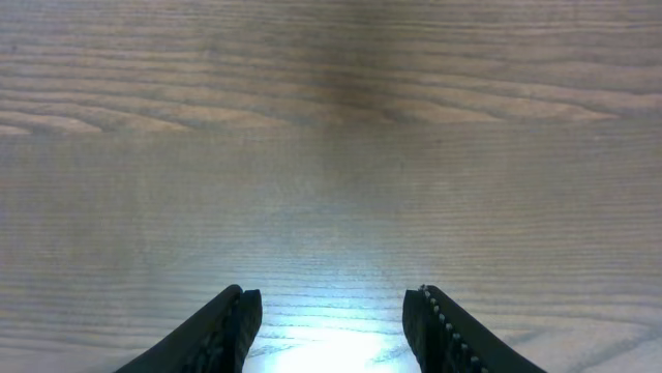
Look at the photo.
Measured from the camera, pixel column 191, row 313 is 10.8 in away.
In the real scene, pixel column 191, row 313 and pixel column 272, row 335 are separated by 2.7 in, point to point.
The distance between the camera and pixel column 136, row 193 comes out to 11.0 in.
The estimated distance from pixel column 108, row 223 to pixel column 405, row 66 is 11.2 in.
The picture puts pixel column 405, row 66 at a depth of 11.5 in.
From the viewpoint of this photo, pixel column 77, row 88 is 11.2 in away.
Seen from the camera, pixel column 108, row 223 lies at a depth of 10.9 in.
